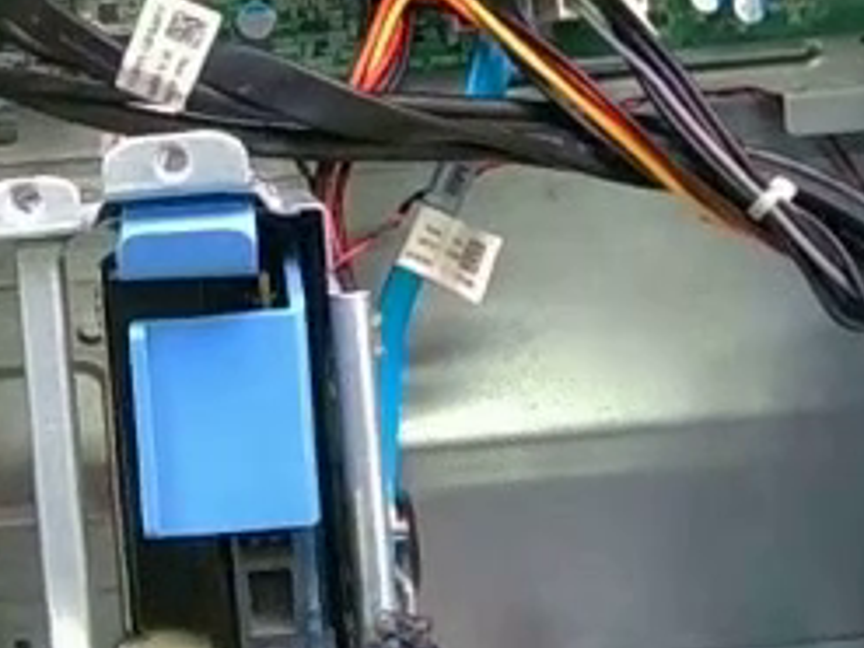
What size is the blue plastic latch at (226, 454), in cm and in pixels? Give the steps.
True size ≈ 2.6 cm
Edges: (216, 315), (233, 535)
Size in the image = √((233 - 216)² + (535 - 315)²) = 221 px
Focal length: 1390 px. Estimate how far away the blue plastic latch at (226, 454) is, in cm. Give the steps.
Depth = focal length · true size / size in the image = 1390 · 2.6 / 221 = 16.4 cm
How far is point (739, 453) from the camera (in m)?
0.322
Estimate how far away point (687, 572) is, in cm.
32.3
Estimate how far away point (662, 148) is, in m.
0.253
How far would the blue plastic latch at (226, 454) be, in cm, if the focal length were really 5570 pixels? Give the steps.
Depth = focal length · true size / size in the image = 5570 · 2.6 / 221 = 65.5 cm
